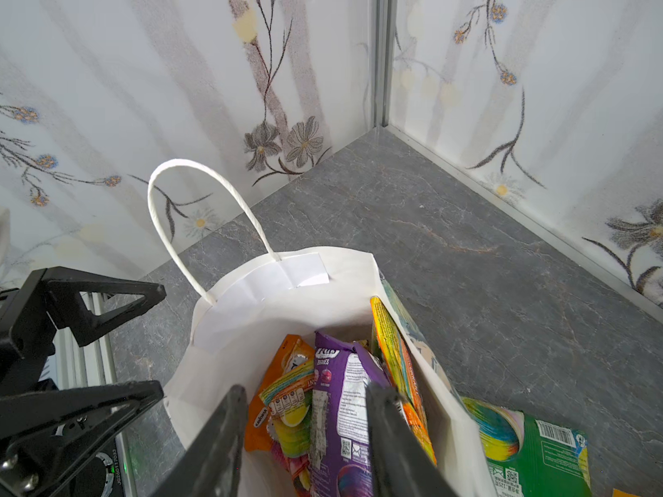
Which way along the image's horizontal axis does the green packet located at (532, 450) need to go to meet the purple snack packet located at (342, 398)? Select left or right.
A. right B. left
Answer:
B
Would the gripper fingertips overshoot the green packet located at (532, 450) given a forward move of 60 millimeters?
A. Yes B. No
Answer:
B
